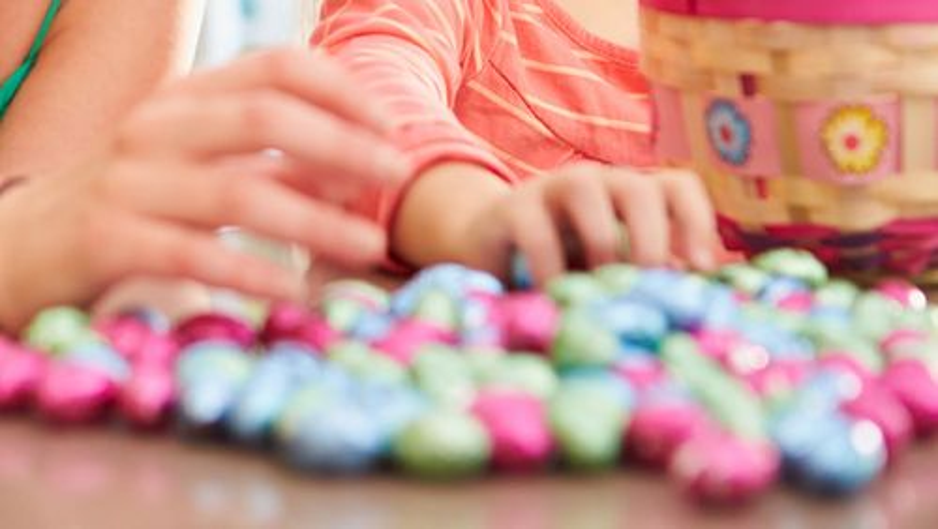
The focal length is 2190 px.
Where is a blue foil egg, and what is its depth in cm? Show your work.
Location: (336, 439)
Endpoints: (282, 445), (383, 434)
Size in pixels = √((383 − 282)² + (445 − 434)²) = 102 px
True size ≈ 2.5 cm
Depth = focal length × true size / size in pixels = 2190 × 2.5 / 102 = 53.7 cm
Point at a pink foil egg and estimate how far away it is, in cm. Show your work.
Location: (725, 466)
Endpoints: (672, 464), (777, 469)
Size in pixels = √((777 − 672)² + (469 − 464)²) = 105 px
True size ≈ 2.5 cm
Depth = focal length × true size / size in pixels = 2190 × 2.5 / 105 = 52.1 cm
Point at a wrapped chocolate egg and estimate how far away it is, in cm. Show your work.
Location: (830, 451)
Endpoints: (773, 438), (884, 464)
Size in pixels = √((884 − 773)² + (464 − 438)²) = 114 px
True size ≈ 2.8 cm
Depth = focal length × true size / size in pixels = 2190 × 2.8 / 114 = 53.8 cm
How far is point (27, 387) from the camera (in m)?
0.600
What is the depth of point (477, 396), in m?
0.553
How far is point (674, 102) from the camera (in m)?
0.759
